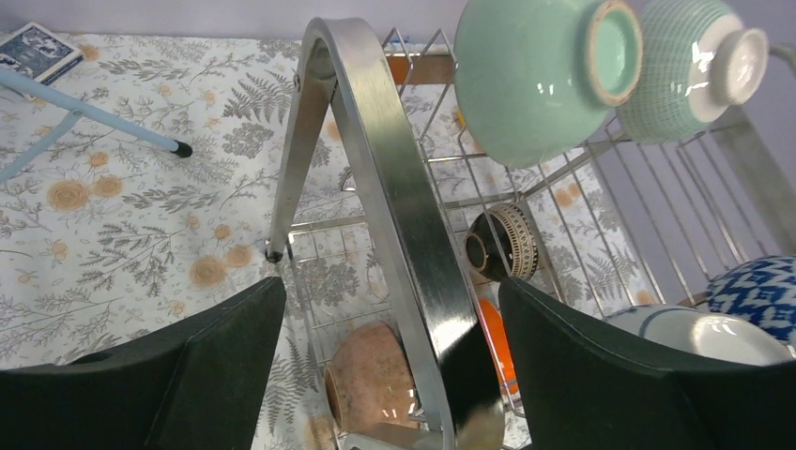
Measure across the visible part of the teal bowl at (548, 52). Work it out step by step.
Real size ≈ 9.9 cm
Edges: (454, 83), (635, 83)
Size in the image = 635 − 454 = 181 px
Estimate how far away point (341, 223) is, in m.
0.58
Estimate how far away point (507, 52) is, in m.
0.20
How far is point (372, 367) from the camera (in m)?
0.37
